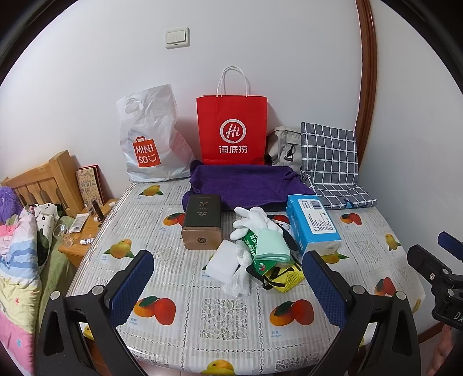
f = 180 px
- What does the white cotton wad at (222, 265) measure across? Answer in cm. Roughly is fine.
- approximately 5 cm
- What distance separates the green snack packet at (262, 267) from the white plastic bag at (156, 151)? Answer in cm. Roughly is fine.
- approximately 43 cm
